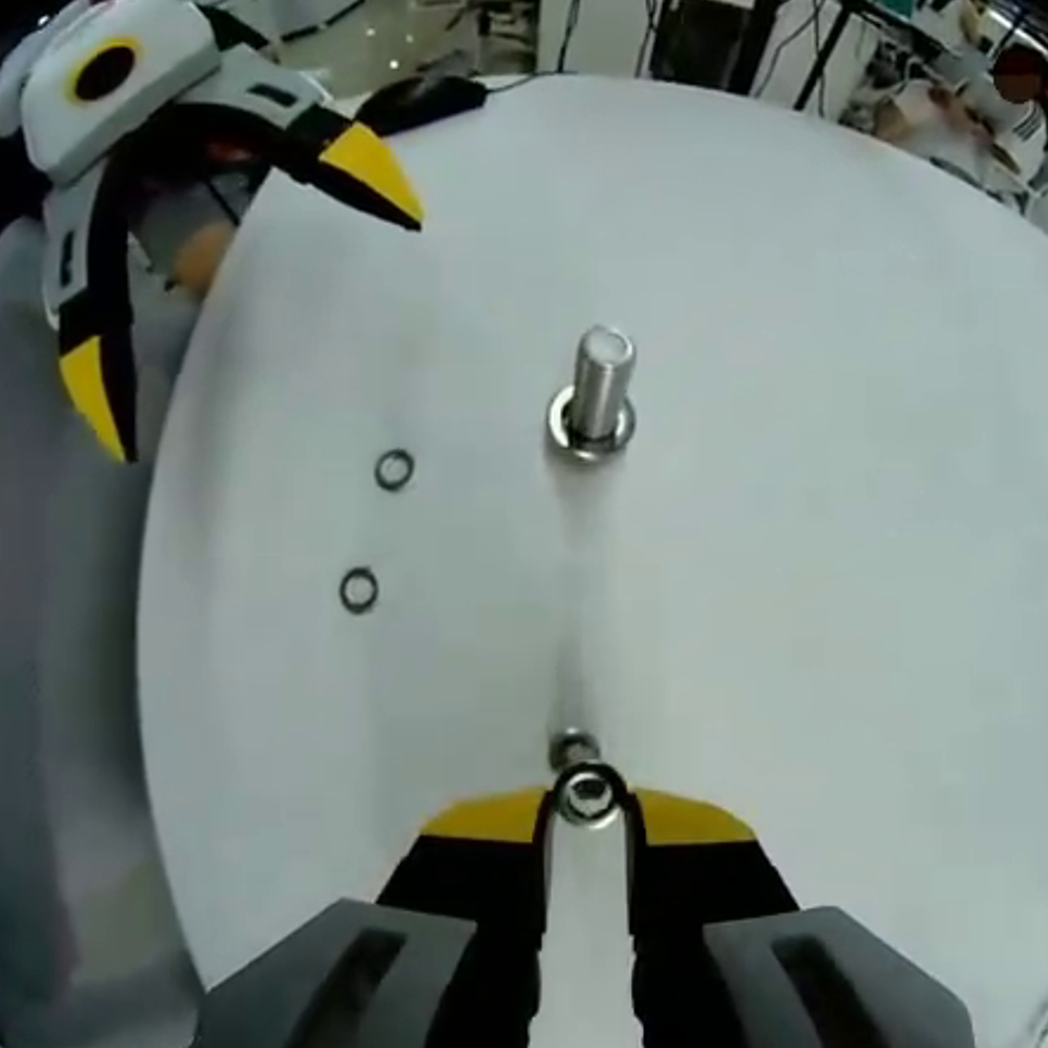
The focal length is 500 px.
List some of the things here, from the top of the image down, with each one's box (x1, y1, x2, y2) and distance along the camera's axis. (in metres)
- silver metal bolt: [546, 326, 636, 464], 0.183 m
- small metal ring: [546, 386, 636, 464], 0.197 m
- small metal ring: [374, 447, 416, 492], 0.206 m
- small metal ring: [338, 565, 379, 615], 0.196 m
- small metal ring: [554, 759, 629, 830], 0.129 m

